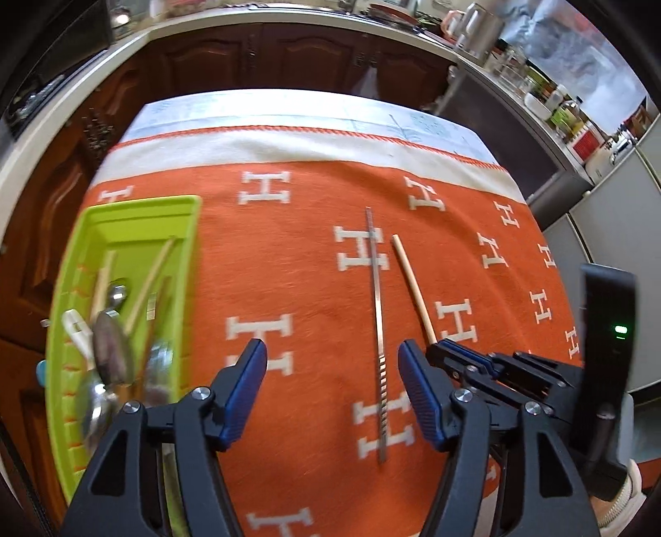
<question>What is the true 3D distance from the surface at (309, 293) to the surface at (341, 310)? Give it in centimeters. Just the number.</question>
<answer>2.7</answer>
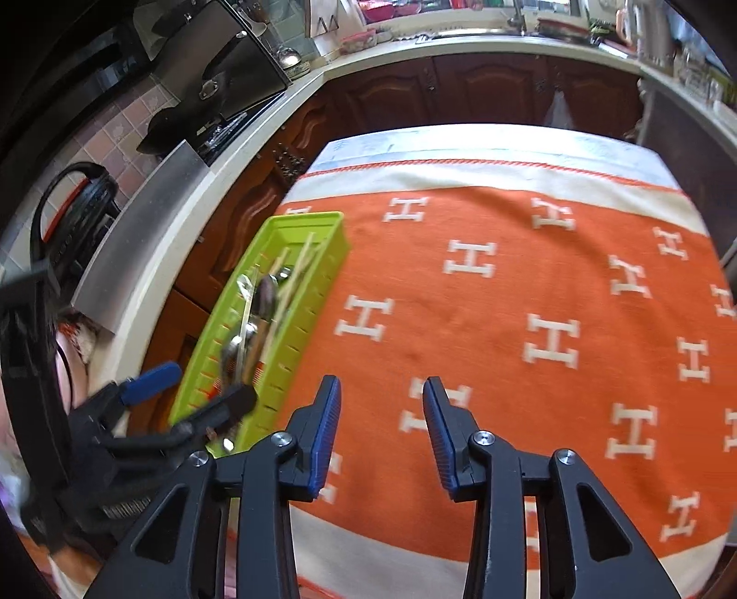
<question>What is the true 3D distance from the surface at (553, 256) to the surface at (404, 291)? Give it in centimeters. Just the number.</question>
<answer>15.0</answer>
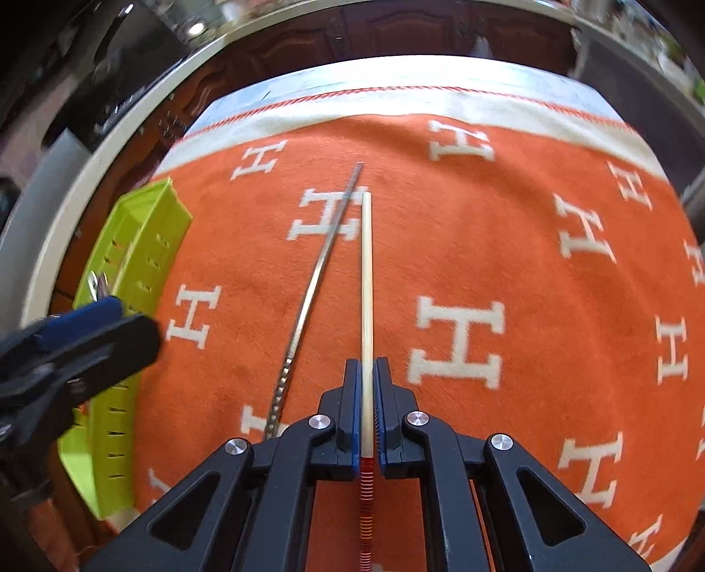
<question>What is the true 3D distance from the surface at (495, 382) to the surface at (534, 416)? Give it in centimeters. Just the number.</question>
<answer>2.7</answer>
